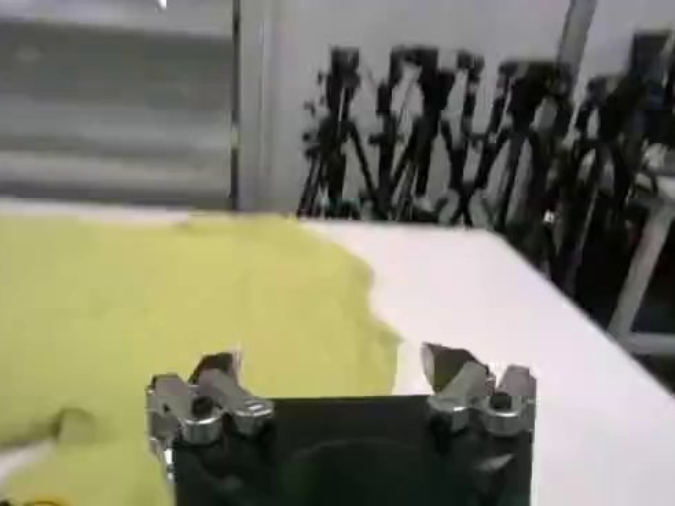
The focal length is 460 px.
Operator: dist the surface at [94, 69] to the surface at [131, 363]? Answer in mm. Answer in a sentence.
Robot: I'd say 1340 mm.
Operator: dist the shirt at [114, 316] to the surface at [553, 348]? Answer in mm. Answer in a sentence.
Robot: I'd say 396 mm.
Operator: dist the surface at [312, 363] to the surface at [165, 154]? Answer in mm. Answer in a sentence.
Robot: I'd say 979 mm.
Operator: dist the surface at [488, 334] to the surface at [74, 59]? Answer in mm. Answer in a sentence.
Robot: I'd say 1463 mm.
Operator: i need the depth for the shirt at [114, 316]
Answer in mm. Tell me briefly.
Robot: About 394 mm from the camera.
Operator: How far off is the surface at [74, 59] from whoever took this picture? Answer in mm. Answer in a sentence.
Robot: It's about 1347 mm away.
